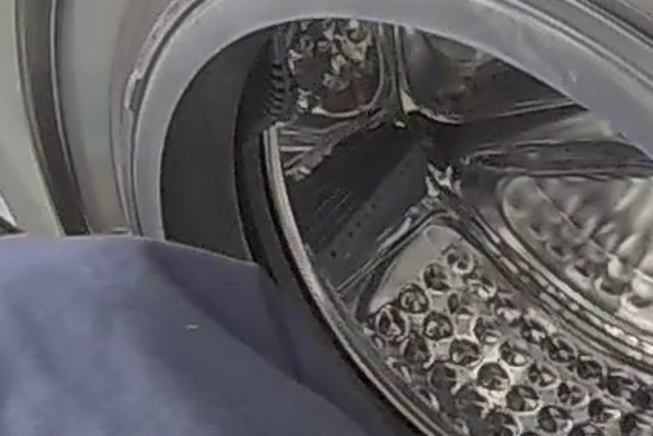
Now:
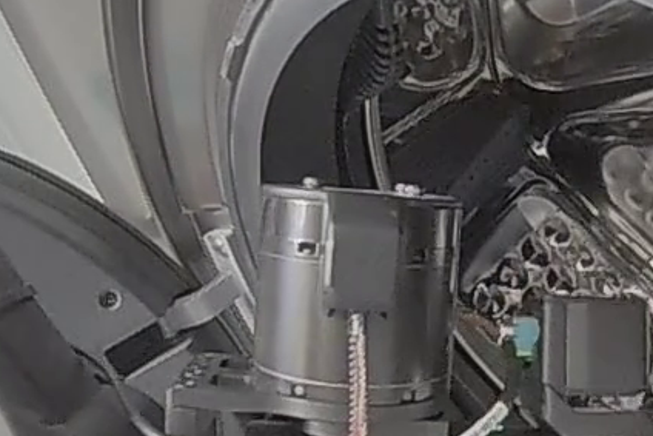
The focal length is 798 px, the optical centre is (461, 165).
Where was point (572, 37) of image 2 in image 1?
[472, 73]
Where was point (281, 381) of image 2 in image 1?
moved
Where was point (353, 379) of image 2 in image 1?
moved
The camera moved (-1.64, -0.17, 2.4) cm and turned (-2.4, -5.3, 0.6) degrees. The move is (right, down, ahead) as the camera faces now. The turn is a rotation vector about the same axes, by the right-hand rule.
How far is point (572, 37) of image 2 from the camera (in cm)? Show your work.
In image 1: (472, 73)
Lens distortion: small
With the camera's turn undone = (472, 73) rotated by (2.4, 5.3, -0.6) degrees = (545, 38)
Disparity in x = 545 − 572 = -27 px
Pixels from centre = 545 − 461 = 84 px
Depth = (focal length × move right − pixels from centre × move ahead) ÷ disparity = (798 × (-1.64) − 84 × 2.4) ÷ (-27) = (-1308.72 − 201.6) ÷ (-27) = -1510.32 ÷ (-27) = 55.9 cm
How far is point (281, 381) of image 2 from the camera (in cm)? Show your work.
In image 1: it moved, so can't triangulate
Depth ≈ 19.7 cm
